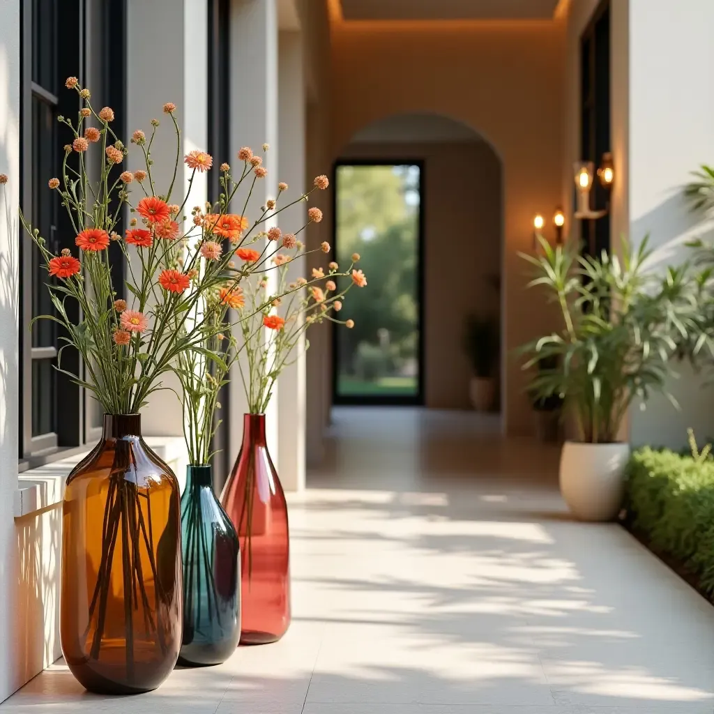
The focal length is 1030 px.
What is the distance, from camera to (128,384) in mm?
2393

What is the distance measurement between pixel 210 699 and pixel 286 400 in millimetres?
3909

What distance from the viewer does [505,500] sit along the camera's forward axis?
19.5 ft

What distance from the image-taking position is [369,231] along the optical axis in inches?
563

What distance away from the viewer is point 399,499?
19.6ft

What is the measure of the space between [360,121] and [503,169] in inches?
59.7

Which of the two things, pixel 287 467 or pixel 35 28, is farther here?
pixel 287 467

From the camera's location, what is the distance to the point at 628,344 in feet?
17.2

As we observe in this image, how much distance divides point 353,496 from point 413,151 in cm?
892

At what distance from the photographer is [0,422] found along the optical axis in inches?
89.8

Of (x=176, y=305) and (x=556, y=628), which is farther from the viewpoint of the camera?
(x=556, y=628)

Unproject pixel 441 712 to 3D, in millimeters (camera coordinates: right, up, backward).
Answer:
(193, -816, -2352)

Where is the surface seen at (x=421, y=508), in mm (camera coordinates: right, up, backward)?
(356, -837, -5660)

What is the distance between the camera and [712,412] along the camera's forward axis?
571cm

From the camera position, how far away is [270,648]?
2873 mm

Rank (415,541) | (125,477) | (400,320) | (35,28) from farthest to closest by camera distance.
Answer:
(400,320)
(415,541)
(35,28)
(125,477)

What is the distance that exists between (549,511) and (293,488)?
1.57 metres

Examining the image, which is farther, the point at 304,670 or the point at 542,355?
the point at 542,355

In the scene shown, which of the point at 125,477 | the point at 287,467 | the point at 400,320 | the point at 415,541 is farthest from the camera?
the point at 400,320

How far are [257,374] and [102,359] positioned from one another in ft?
2.20

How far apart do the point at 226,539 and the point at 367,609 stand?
3.14 feet

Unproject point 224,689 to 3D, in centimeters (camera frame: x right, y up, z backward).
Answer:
(-32, -80, -248)

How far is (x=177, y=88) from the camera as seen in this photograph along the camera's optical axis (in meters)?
3.41
